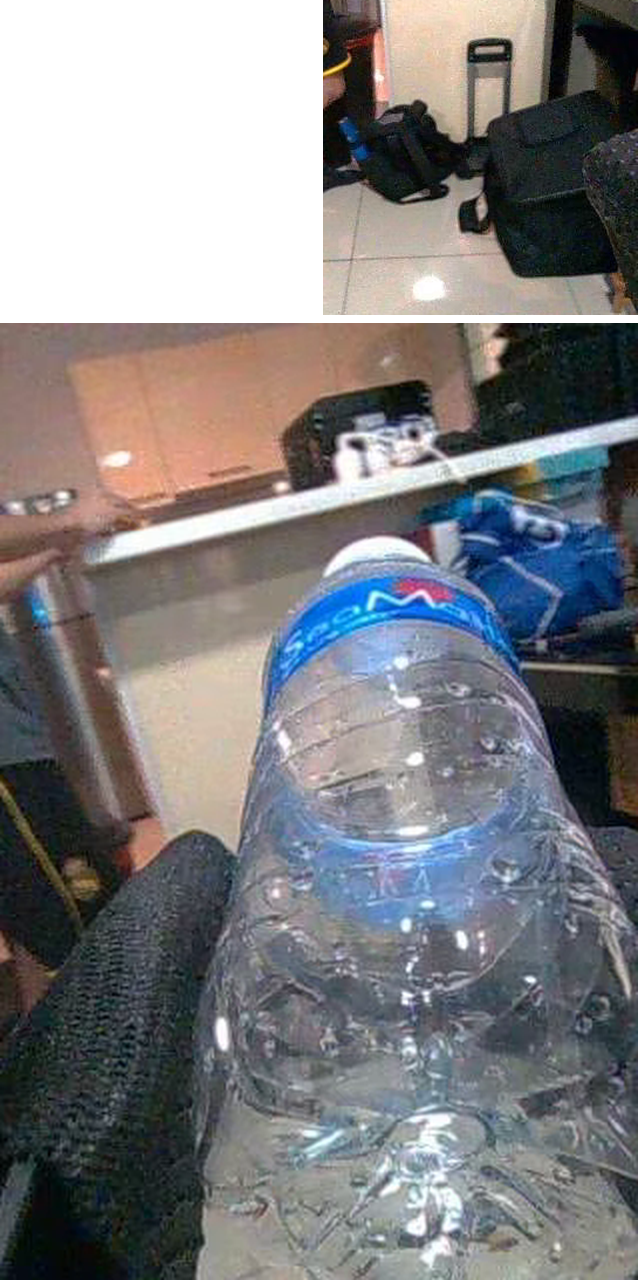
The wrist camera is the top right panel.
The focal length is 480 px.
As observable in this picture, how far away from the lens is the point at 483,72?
60.21 inches

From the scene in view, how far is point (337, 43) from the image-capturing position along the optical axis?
119.8 cm

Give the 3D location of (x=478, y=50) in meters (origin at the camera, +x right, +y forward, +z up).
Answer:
(-0.010, 1.478, 0.334)

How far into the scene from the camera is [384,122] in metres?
1.388

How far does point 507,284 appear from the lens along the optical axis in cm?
113.7

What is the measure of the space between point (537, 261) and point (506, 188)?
184 mm

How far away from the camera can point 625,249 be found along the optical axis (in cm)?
9.7

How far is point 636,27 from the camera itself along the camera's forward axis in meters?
0.940

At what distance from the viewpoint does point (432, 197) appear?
1.410m

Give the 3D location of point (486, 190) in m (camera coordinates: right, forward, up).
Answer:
(0.010, 1.343, -0.087)

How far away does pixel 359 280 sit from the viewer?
3.706 feet

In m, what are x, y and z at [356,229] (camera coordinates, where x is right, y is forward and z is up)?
(-0.344, 1.293, -0.196)

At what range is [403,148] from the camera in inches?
52.68
